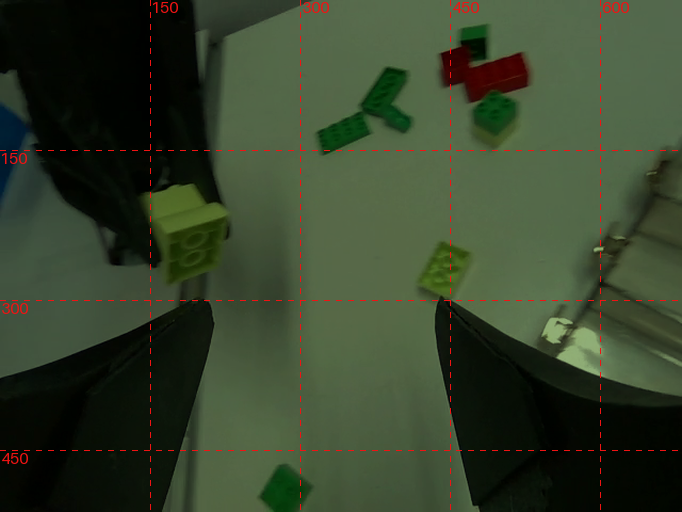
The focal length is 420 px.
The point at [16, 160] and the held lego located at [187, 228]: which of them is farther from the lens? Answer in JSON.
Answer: {"value": "point at [16, 160]"}
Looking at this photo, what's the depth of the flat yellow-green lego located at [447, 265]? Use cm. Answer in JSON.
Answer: {"value_cm": 37.5}
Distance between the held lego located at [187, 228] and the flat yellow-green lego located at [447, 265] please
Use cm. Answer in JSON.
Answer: {"value_cm": 24.5}
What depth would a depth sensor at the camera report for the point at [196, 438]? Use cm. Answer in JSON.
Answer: {"value_cm": 41.9}
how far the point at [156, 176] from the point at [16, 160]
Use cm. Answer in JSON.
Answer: {"value_cm": 68.6}
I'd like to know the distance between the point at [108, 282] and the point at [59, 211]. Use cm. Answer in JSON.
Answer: {"value_cm": 20.2}
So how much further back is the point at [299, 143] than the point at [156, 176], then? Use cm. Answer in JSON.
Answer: {"value_cm": 26.2}
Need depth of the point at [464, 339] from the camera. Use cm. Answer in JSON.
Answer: {"value_cm": 11.6}
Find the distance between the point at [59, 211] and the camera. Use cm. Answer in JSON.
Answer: {"value_cm": 65.0}
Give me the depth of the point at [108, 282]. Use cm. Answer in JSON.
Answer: {"value_cm": 54.7}
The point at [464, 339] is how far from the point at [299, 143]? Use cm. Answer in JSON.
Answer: {"value_cm": 45.4}
